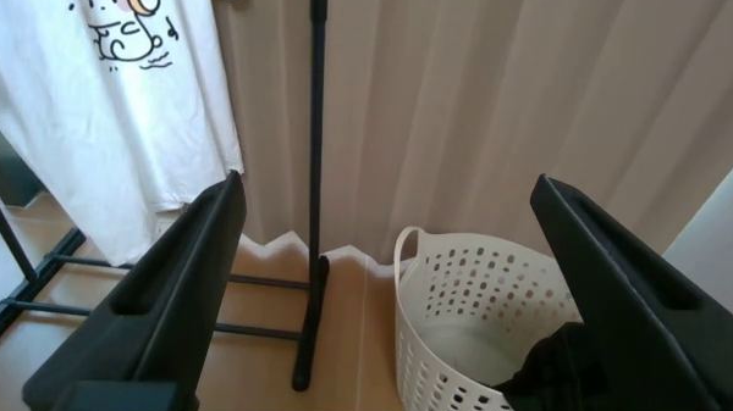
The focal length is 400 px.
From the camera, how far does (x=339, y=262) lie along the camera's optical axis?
120.7 centimetres

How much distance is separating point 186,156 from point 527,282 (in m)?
0.778

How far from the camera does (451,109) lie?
89.4 cm

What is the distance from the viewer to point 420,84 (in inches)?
33.61

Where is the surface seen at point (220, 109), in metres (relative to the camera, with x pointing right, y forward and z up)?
(-0.302, 0.814, 0.200)

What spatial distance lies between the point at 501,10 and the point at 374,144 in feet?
1.277

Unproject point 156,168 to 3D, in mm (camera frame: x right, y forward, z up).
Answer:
(-421, 785, 74)

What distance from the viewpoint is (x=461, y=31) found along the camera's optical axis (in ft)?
2.610

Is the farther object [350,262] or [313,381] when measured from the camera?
[350,262]

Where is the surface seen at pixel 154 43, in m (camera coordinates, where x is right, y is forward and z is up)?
(-0.364, 0.668, 0.279)

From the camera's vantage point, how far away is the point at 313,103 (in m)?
0.673

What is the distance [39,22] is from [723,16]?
46.09 inches

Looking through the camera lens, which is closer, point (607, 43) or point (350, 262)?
point (607, 43)

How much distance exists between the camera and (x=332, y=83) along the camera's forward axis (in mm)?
876

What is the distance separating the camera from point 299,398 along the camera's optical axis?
0.855 meters

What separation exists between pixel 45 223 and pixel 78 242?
0.634 ft

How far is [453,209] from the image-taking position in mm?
1037

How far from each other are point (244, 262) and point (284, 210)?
0.652 feet

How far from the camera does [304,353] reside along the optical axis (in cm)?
90.9

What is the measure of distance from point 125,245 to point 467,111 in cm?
76.3

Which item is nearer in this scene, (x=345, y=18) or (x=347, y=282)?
(x=345, y=18)
